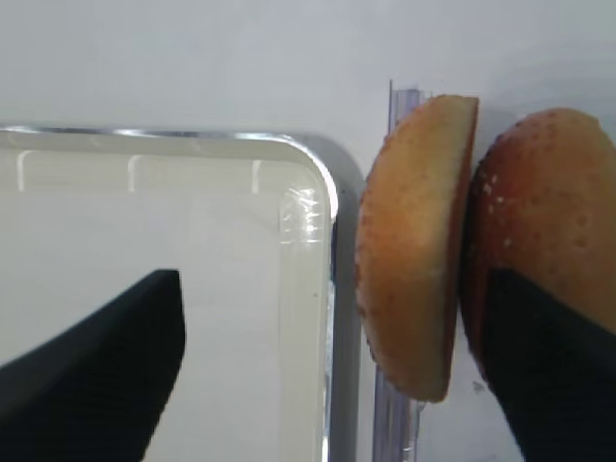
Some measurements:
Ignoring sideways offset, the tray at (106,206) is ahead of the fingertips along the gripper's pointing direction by 13.1 centimetres.
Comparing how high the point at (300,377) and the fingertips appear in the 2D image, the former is lower.
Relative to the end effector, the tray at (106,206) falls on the left.
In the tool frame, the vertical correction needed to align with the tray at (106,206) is 2.9 centimetres down.
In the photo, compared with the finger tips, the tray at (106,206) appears higher.
